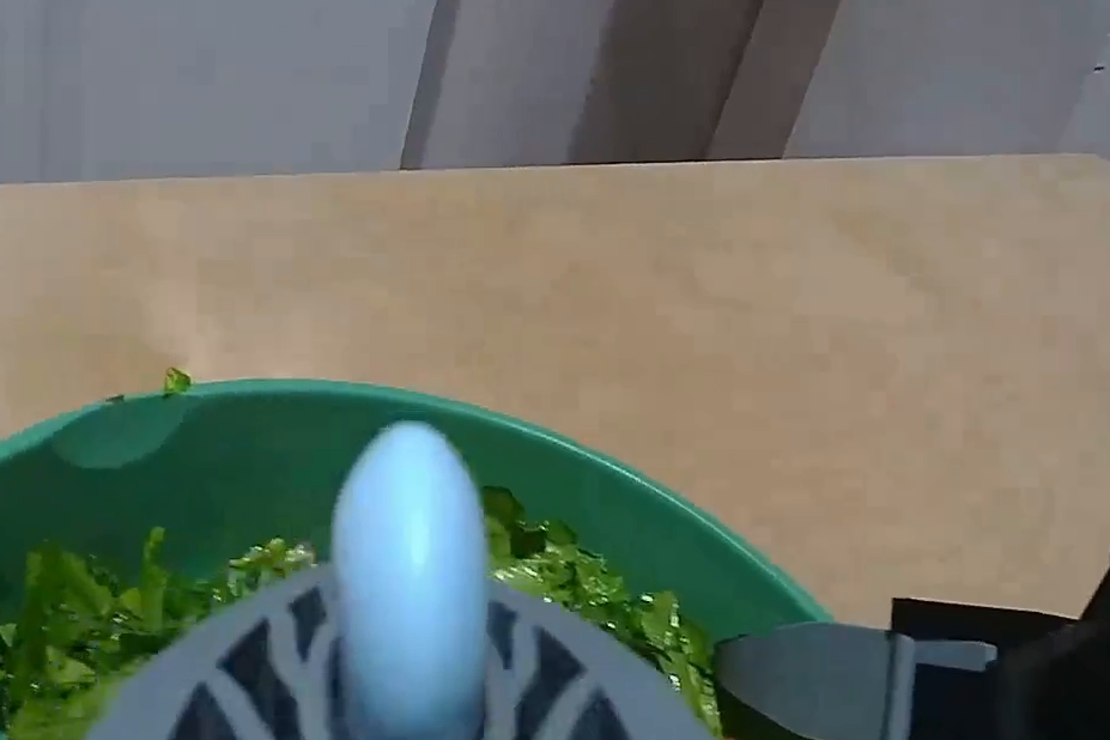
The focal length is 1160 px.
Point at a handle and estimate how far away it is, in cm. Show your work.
Location: (406, 528)
Edges: (338, 616), (488, 599)
Size in the image = √((488 − 338)² + (616 − 599)²) = 151 px
True size ≈ 1.3 cm
Distance = focal length × true size ÷ size in the image = 1160 × 1.3 ÷ 151 = 10.0 cm
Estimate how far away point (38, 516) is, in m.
0.265
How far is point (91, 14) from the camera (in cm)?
146.8
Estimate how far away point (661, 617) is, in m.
0.278
